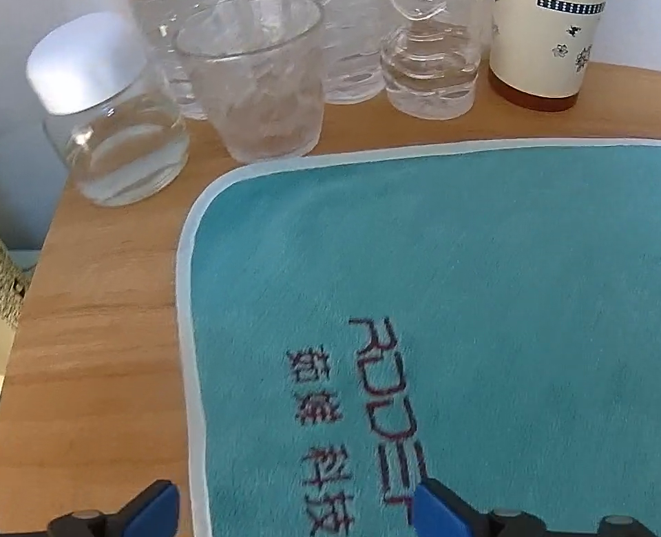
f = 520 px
- distance from camera to the surface at (611, 415): 19.5 centimetres
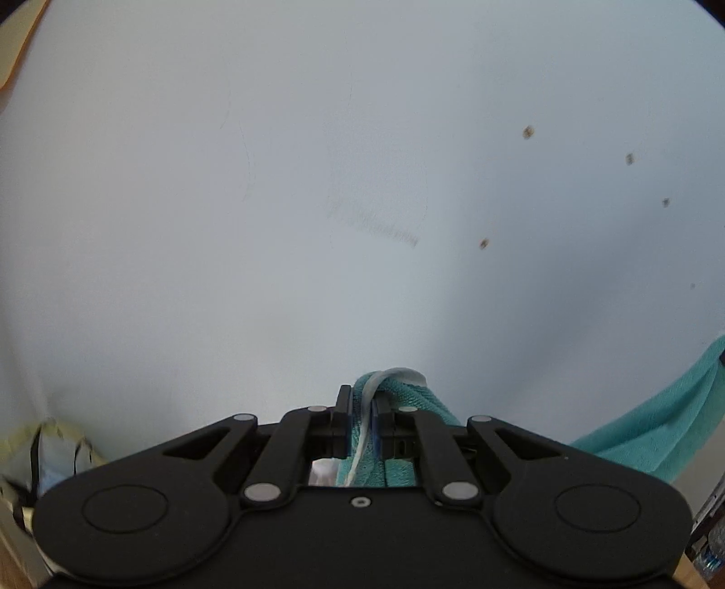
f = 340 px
- distance from camera to the surface at (539, 388): 54.4 centimetres
